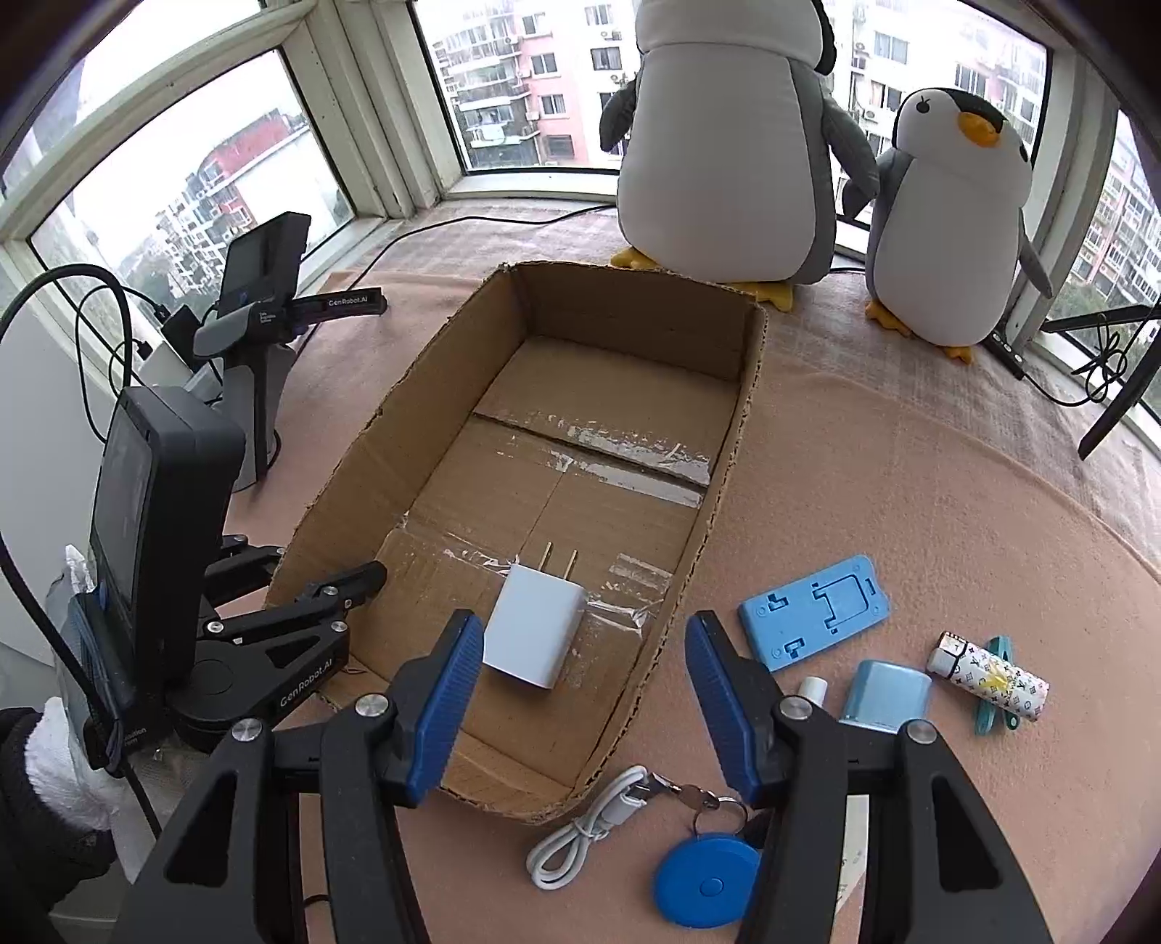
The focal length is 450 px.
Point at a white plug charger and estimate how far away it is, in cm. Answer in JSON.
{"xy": [533, 628], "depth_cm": 18.6}
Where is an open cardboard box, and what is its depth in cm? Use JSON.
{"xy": [631, 320], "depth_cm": 26.2}
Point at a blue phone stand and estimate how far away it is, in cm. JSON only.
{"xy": [817, 611], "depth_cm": 19.2}
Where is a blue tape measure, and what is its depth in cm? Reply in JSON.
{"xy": [703, 881], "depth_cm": 13.6}
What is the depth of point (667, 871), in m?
0.142
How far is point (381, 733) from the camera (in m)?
0.065
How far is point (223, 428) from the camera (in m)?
0.094
